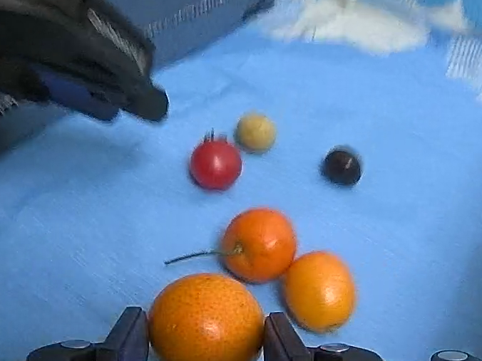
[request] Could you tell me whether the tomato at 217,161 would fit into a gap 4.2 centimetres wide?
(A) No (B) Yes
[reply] B
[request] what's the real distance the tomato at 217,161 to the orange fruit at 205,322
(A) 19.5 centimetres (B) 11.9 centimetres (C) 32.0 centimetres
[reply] A
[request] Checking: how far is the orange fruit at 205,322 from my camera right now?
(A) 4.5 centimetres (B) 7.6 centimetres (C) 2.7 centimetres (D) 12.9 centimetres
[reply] D
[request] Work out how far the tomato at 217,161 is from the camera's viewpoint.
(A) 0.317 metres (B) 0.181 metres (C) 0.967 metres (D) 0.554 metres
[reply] A
